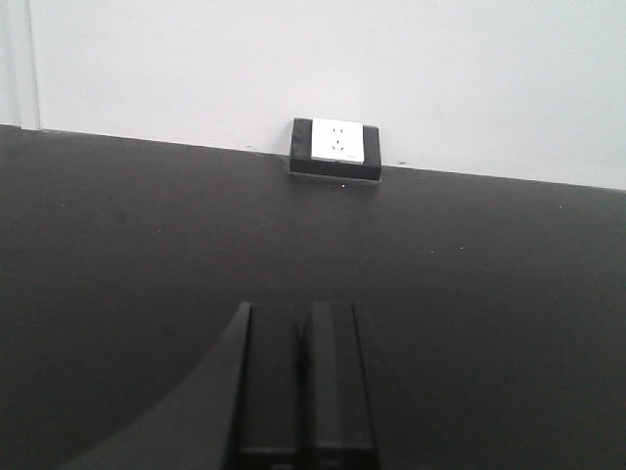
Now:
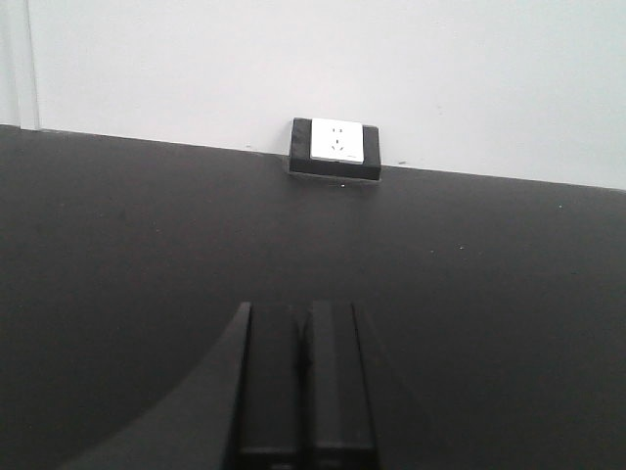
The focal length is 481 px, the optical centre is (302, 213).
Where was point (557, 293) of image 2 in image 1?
[556, 293]
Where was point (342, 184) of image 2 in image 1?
[343, 184]
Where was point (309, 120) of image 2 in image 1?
[310, 121]
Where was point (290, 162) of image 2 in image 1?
[290, 162]
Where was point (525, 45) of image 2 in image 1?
[525, 46]
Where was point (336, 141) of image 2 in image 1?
[337, 141]
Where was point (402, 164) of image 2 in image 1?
[402, 164]
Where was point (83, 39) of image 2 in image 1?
[84, 40]
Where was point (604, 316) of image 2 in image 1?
[604, 317]
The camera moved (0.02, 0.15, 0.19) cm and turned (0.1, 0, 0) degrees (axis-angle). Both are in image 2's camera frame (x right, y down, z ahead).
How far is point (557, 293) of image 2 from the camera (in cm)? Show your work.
In image 1: (556, 293)
Lens distortion: small
Corrected for the turn = (556, 293) rotated by (-0.1, 0, 0) degrees = (556, 294)
Disparity in x = 556 - 557 = -1 px, too small to triangulate
Depth by eye ≈ 51.0 cm
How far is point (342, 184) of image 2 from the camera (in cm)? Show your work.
In image 1: (343, 184)
Lens distortion: small
Corrected for the turn = (343, 184) rotated by (-0.1, 0, 0) degrees = (343, 185)
Disparity in x = 343 - 342 = 1 px, too small to triangulate
Depth by eye ≈ 73.7 cm
